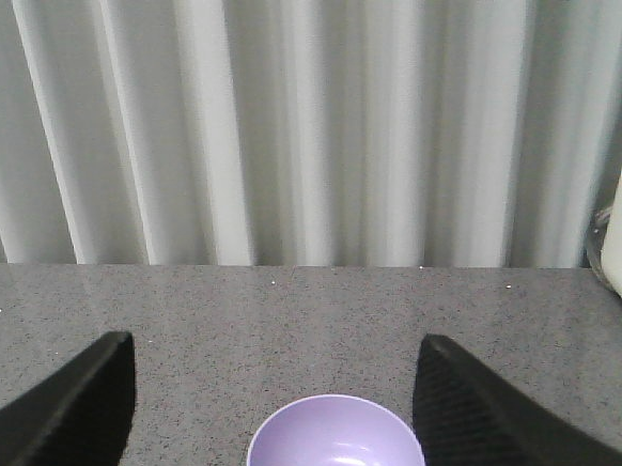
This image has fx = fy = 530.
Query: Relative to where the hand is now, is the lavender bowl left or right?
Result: right
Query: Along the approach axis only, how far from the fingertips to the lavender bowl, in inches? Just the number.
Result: 10.2
